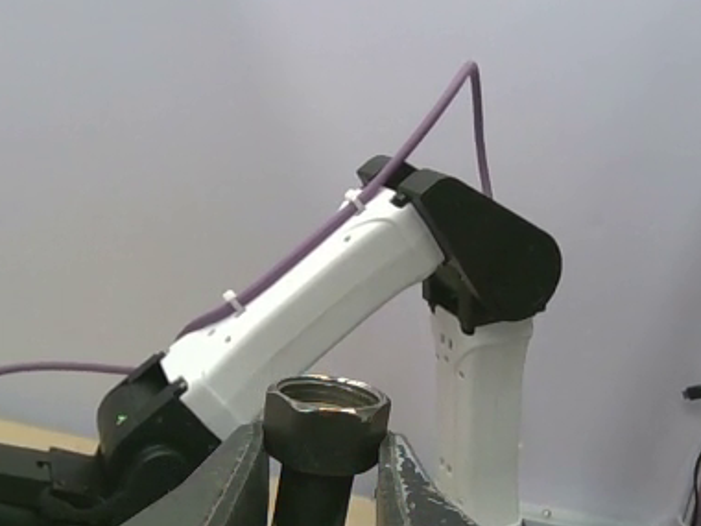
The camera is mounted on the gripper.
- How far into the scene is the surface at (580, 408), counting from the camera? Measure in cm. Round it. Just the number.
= 83
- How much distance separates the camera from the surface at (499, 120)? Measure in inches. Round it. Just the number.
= 31
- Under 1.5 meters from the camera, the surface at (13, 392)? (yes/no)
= yes
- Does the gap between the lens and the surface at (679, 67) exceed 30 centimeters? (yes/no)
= yes
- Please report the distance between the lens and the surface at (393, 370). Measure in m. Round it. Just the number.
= 0.87
